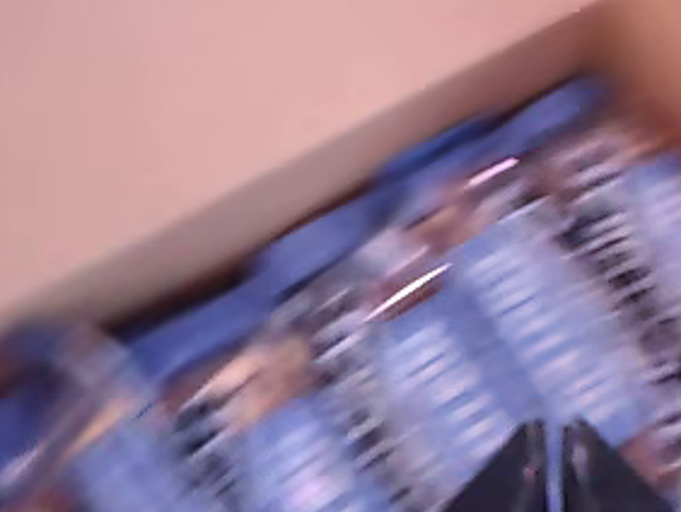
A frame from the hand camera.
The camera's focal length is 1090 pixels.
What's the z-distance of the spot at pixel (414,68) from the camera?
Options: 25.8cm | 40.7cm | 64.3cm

25.8cm

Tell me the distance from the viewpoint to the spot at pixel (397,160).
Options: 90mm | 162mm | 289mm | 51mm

289mm

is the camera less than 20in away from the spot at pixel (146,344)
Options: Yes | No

Yes

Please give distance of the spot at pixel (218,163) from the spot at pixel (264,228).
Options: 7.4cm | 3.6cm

3.6cm

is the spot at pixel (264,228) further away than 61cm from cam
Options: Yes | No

No

